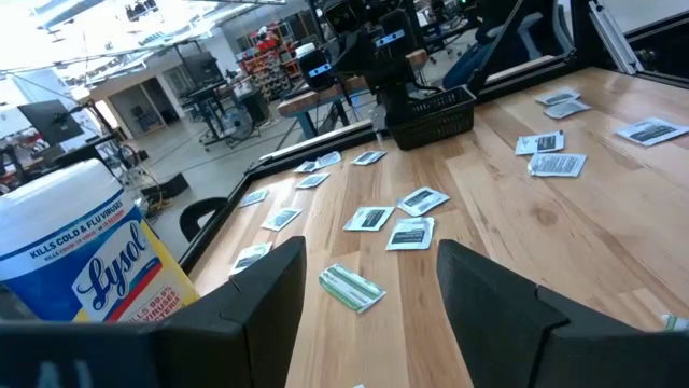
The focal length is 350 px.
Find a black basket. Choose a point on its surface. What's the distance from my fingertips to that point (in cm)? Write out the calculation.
Where the fingertips would meet: at (379, 257), depth ≈ 11.0 cm
Black basket: at (436, 118), depth ≈ 63.1 cm
Forward = object depth - fingertip depth = 63.1 - 11.0 = 52.1 cm
Right of the fingertips ≈ 15.2 cm
Down from the fingertips ≈ -16.1 cm
Total distance = √(forward² + right² + down²) = √(52.1² + 15.2² + (-16.1)²) = 56.6 cm
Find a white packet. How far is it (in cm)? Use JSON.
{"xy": [549, 165], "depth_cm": 44.1}
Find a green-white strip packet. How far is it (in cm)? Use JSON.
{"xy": [355, 291], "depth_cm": 35.9}
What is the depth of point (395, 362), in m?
0.270
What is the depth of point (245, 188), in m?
0.792
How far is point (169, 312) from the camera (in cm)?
37.0
